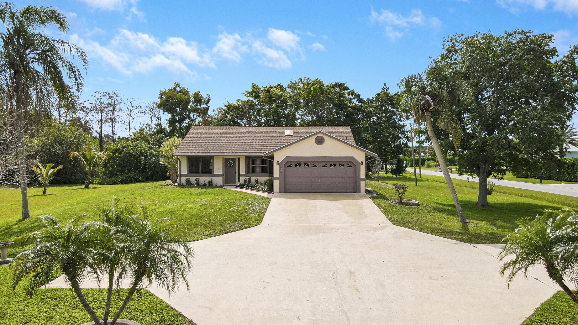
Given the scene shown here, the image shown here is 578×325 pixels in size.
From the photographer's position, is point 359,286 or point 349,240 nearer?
point 359,286

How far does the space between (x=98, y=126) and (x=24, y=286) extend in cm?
4221

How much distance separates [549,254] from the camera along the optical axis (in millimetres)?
4445

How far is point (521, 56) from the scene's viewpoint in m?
15.4

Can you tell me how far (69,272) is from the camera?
3943 mm

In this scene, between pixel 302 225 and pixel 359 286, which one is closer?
pixel 359 286

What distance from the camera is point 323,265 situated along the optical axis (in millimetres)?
7656

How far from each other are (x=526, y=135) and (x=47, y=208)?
22507 millimetres

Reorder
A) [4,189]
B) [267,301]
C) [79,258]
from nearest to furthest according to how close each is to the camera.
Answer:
[79,258], [267,301], [4,189]

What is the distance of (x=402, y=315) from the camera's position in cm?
527

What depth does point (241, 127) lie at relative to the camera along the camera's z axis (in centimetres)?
2728

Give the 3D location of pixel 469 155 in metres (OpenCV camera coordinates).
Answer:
(9.57, -0.36, 15.95)

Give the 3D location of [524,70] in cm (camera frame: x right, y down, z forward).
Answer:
(1172, -456, 1498)

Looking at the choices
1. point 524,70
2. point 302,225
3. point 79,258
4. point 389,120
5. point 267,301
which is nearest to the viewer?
point 79,258

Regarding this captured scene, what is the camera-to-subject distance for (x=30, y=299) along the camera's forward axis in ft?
18.6

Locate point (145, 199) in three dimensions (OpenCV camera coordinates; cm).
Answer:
(-791, 202, 1664)

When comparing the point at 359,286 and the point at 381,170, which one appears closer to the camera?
the point at 359,286

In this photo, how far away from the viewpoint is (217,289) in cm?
624

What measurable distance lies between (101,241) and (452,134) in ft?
43.9

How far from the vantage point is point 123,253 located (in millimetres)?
4125

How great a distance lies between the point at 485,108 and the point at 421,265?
37.3ft

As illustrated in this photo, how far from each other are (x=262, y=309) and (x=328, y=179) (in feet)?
47.2

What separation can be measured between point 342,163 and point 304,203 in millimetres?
4877
